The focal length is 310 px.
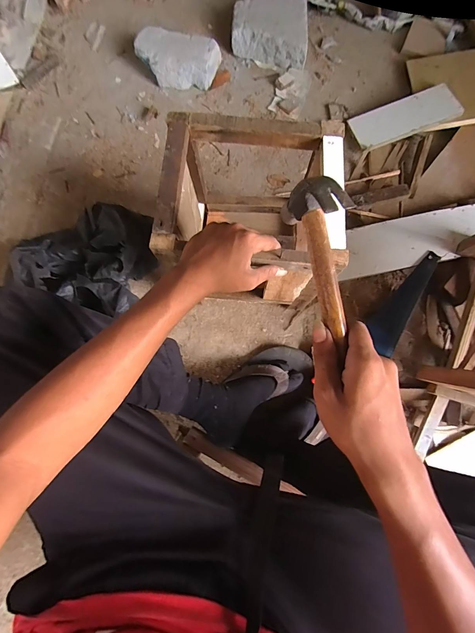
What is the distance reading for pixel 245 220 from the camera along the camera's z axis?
0.676 meters

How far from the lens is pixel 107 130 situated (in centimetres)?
82.7

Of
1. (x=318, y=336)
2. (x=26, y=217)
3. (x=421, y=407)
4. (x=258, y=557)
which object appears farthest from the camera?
(x=26, y=217)

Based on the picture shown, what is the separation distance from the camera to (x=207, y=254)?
361mm

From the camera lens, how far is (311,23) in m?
0.891

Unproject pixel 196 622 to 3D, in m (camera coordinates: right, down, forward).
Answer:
(-0.041, 0.301, 0.313)

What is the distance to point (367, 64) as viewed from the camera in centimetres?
86.4

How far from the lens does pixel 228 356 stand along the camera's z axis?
2.411 ft

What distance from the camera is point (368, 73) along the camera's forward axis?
0.859 m

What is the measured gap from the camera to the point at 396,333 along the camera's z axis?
27.31 inches

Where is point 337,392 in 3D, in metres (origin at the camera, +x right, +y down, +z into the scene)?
(0.084, 0.064, 0.264)

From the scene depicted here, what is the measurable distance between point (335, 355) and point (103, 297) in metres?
0.528

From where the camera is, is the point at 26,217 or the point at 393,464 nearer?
the point at 393,464

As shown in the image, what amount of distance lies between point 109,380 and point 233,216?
1.563 feet

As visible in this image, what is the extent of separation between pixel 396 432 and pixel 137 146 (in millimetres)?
880

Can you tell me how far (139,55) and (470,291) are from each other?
0.996 metres

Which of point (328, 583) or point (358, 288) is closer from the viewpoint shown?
point (328, 583)

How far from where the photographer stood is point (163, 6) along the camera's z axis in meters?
0.910

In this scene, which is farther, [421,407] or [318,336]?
[421,407]

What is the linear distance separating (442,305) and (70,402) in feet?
2.520

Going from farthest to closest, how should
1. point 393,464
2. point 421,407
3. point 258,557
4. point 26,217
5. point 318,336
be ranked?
point 26,217, point 421,407, point 258,557, point 318,336, point 393,464

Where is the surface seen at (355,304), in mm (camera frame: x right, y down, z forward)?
(269, -29, 713)

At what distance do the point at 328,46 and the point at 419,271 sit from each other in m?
0.707
